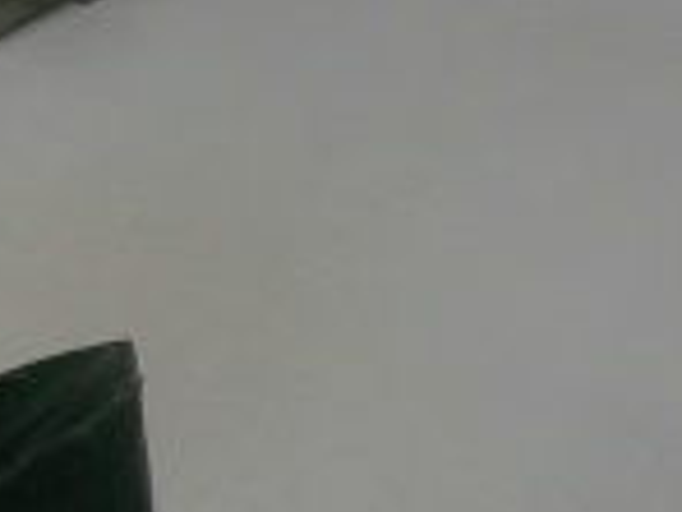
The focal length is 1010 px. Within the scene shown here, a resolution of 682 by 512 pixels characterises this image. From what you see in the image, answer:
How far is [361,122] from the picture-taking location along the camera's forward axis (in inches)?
12.35

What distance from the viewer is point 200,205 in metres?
0.293

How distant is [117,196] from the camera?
306mm

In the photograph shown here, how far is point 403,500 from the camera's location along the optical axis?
193 mm

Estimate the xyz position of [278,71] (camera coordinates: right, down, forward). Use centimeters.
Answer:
(-1.9, -6.1, 35.1)

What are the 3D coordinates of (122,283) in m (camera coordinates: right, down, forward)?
(-0.054, 0.008, 0.271)

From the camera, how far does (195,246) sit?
27.7 centimetres

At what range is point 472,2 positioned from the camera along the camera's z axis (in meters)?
0.369

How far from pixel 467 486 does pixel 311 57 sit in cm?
20.1

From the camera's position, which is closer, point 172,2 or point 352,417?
point 352,417

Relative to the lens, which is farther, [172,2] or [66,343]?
[172,2]

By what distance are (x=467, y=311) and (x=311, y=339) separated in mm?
37

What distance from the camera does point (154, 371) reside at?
24.0 cm

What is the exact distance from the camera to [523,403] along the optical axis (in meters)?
0.206

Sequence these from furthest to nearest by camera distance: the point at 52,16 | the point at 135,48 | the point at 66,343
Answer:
the point at 52,16 → the point at 135,48 → the point at 66,343

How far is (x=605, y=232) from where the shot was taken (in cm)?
24.5

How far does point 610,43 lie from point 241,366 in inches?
6.72

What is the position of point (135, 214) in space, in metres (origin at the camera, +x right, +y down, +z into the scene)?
(-0.055, -0.011, 0.295)

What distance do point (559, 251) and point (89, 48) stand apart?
220mm

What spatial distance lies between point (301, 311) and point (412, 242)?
34mm

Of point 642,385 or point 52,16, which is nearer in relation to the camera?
point 642,385

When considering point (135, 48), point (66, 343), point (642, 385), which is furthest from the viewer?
point (135, 48)

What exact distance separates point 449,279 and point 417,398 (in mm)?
40
